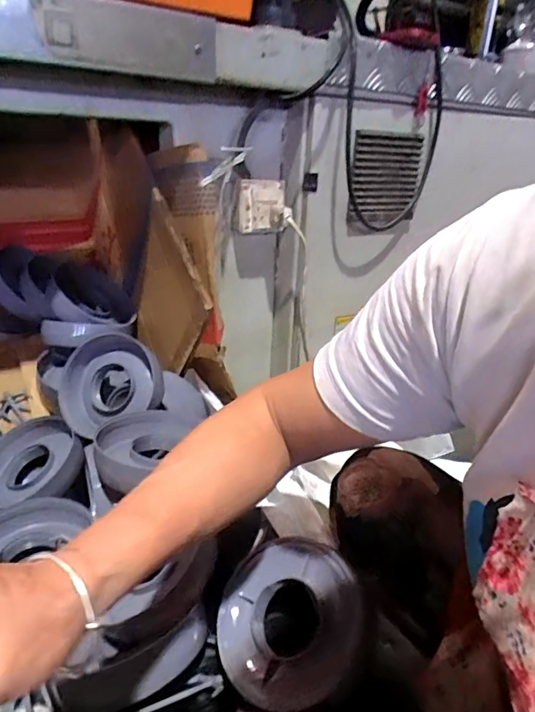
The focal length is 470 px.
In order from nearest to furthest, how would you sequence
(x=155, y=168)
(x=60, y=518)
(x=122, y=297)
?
1. (x=60, y=518)
2. (x=155, y=168)
3. (x=122, y=297)

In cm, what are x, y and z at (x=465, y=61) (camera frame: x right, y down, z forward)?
(34.8, -51.7, 81.4)

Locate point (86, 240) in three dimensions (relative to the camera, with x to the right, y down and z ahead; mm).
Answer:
(-403, -257, 1040)

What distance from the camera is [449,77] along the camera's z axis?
0.818 metres

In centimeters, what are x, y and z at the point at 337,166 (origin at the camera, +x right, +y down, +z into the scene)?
(12.1, -32.8, 80.3)

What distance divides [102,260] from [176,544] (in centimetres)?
89.4

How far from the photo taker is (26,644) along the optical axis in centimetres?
21.4

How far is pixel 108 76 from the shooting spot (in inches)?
21.78

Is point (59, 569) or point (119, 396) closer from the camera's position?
point (59, 569)

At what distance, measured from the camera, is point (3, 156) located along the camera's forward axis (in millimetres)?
890

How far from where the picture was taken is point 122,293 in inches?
35.95

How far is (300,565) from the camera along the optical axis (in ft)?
1.595

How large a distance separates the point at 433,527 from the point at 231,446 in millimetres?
222

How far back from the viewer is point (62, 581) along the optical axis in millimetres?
241

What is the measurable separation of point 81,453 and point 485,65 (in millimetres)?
946

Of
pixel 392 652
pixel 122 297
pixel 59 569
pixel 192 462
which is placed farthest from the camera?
pixel 122 297

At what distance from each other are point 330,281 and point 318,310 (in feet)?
0.192

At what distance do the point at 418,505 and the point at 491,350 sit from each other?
25.3cm

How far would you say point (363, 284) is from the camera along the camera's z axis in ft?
2.963

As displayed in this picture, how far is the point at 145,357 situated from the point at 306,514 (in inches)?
12.90

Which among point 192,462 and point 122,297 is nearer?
point 192,462

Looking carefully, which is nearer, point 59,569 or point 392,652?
point 59,569

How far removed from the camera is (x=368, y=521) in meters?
0.451
